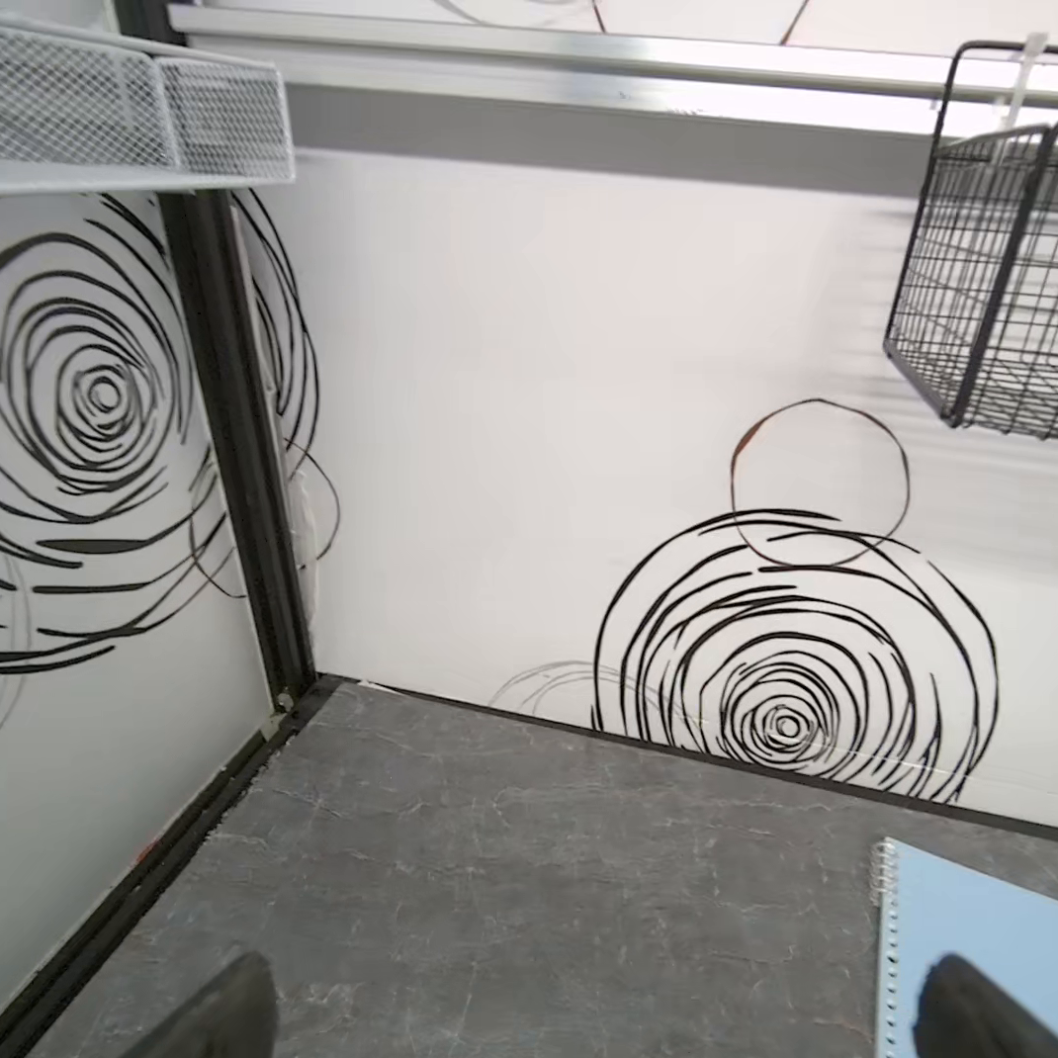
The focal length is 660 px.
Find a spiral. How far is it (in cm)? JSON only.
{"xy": [789, 664], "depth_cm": 52.6}
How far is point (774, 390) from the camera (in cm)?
43.8
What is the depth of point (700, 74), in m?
0.328
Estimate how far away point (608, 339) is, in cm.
44.5
